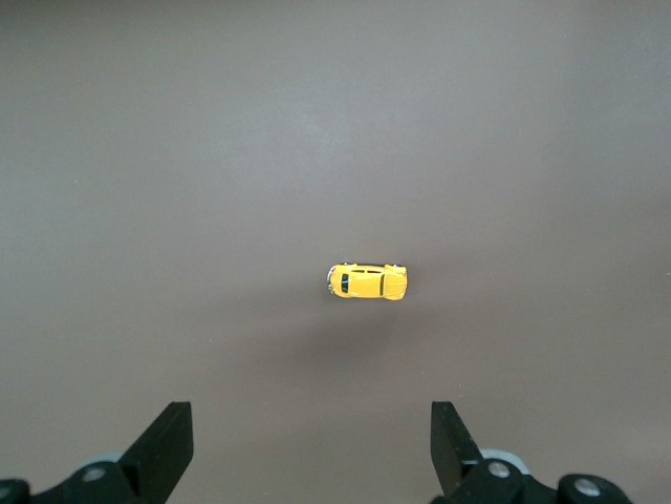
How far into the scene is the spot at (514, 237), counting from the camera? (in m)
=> Depth: 0.578 m.
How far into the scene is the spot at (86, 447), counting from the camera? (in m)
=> Depth: 0.615 m.
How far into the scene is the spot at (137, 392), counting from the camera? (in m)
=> Depth: 0.602 m.
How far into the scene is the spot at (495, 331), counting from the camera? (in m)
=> Depth: 0.599 m.
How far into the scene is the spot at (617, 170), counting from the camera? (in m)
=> Depth: 0.566 m.
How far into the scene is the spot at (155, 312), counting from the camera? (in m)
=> Depth: 0.584 m.
